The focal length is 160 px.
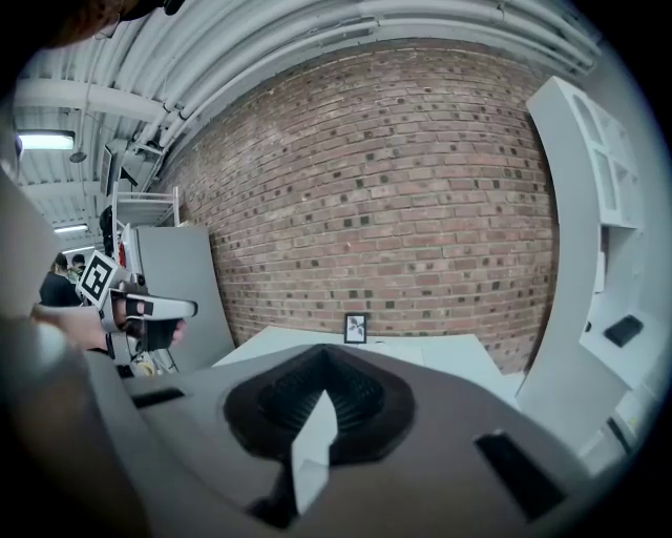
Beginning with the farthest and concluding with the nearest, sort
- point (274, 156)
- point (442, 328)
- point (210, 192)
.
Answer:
point (210, 192), point (274, 156), point (442, 328)

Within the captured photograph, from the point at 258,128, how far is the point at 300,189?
57.5cm

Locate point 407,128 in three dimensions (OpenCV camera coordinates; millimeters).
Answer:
(355, -638, 544)

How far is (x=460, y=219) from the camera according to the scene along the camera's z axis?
0.56 meters

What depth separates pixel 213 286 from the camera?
1.03 m

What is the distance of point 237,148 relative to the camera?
84.7cm

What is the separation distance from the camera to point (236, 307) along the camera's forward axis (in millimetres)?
1115

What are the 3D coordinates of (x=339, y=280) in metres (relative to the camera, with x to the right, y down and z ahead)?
(0.047, 0.059, 0.795)

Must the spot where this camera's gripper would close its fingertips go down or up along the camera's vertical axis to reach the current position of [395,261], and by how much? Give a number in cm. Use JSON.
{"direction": "up", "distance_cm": 8.5}

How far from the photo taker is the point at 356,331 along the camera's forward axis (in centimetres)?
74.9

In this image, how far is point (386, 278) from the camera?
717 millimetres

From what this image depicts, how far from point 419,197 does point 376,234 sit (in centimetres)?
25.4

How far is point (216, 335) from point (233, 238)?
0.75m

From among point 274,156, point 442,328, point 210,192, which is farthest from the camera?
point 210,192

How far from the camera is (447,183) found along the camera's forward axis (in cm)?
54.7

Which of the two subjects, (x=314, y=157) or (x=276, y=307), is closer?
(x=314, y=157)

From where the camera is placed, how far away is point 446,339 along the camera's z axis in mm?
619

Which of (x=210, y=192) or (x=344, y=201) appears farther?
(x=210, y=192)

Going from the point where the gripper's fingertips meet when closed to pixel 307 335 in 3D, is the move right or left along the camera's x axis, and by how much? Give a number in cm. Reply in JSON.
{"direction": "left", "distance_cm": 12.5}

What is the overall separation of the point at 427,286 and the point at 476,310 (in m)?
0.29

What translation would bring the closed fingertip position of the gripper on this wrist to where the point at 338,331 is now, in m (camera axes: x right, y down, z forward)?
(0.054, 0.302, 0.747)

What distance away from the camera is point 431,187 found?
57.6cm

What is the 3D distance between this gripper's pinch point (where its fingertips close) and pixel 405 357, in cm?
64.5

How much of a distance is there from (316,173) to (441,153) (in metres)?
0.59

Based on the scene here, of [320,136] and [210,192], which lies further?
[210,192]

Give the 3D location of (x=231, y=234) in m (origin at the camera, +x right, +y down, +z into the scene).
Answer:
(-0.684, -0.232, 0.989)

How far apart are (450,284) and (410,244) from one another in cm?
27.0
